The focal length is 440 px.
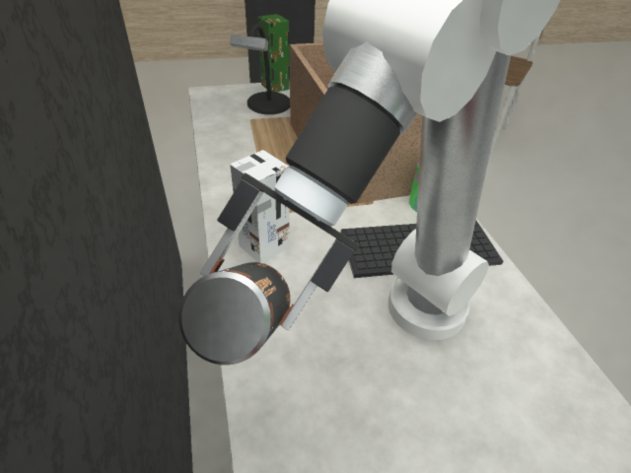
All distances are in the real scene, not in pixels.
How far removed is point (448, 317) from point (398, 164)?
1.235ft

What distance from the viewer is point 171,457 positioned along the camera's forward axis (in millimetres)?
975

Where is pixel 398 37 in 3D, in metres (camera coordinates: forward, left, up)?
(0.330, -0.063, 0.150)

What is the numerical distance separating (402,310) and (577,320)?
1.391m

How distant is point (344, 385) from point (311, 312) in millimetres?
146

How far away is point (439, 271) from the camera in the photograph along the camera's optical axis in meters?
0.642

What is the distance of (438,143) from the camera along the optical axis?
0.470 metres

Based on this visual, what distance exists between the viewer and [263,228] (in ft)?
2.584

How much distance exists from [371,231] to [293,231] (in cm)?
16.2

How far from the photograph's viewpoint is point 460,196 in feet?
1.705

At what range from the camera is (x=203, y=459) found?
1.315 meters

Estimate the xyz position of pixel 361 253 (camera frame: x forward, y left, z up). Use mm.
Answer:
(848, -89, -33)

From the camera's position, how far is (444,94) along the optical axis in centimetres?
35.8

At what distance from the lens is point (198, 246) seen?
6.544 feet

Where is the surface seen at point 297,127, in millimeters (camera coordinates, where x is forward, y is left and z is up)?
(1186, 48, 295)

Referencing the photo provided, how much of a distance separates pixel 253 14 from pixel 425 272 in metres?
2.152

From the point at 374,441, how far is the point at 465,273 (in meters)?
0.269

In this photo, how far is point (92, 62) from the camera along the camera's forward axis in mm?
787
